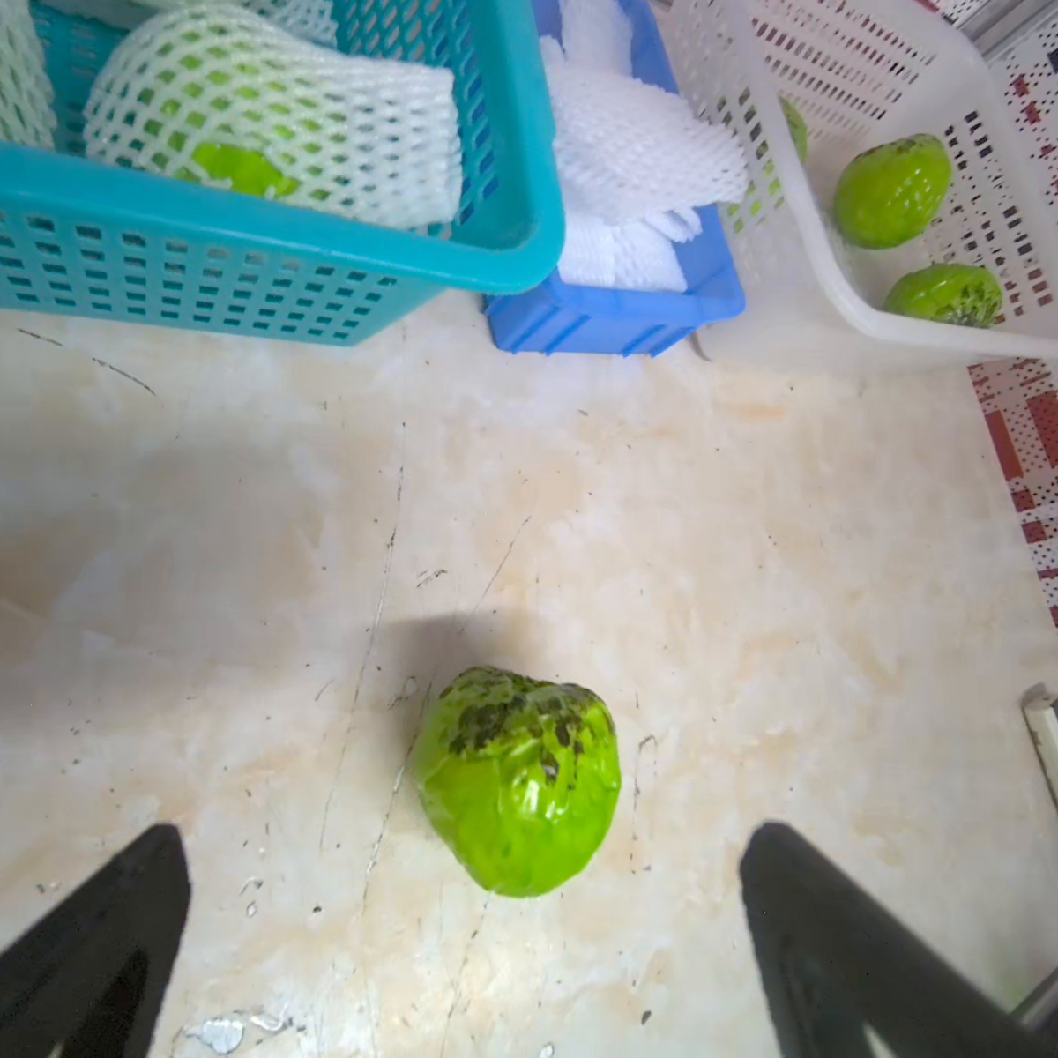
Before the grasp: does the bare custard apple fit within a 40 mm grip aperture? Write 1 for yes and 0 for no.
0
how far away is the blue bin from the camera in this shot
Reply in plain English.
Looking through the camera, the blue bin is about 272 mm away.
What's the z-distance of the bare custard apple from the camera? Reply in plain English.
Seen from the camera, the bare custard apple lies at a depth of 181 mm.
